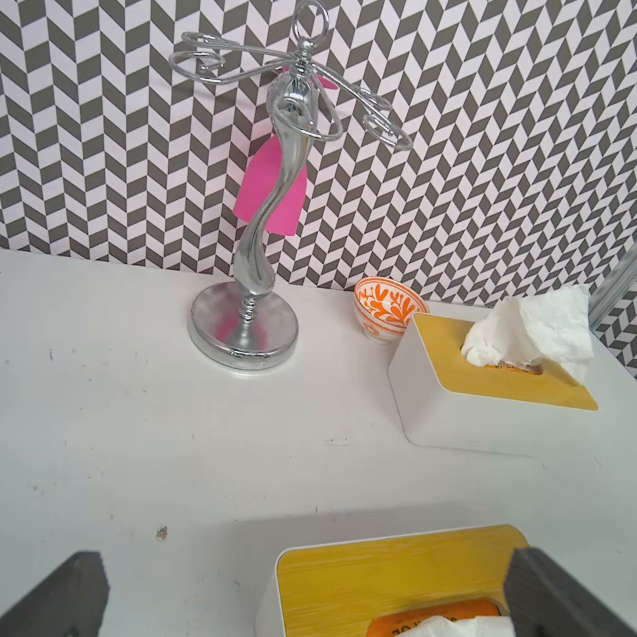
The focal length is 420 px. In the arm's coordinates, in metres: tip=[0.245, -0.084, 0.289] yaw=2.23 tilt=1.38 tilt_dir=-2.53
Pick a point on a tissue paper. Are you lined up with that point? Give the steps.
Tissue paper: pixel (532, 329)
Where the gripper would land if lowered vertically: below the image
Offset right in the image ≈ 0.300 m
Offset up in the image ≈ 0.312 m
Image right, in the arm's axes = (cos(yaw), sin(yaw)) = (cos(2.23), sin(2.23)) = (-0.612, 0.790)
Image up, in the arm's axes = (-sin(yaw), cos(yaw)) = (-0.790, -0.612)
Move = offset right × image right + offset up × image up = 0.300 × (-0.612, 0.790) + 0.312 × (-0.790, -0.612) = (-0.430, 0.046) m
Goal = tip + move = (0.245, -0.084) + (-0.430, 0.046) = (-0.185, -0.038) m
Length of the move = √((-0.430)² + 0.046²) = 0.432 m
Lined up (within 0.02 m)? 0.432 ≥ 0.02, so no
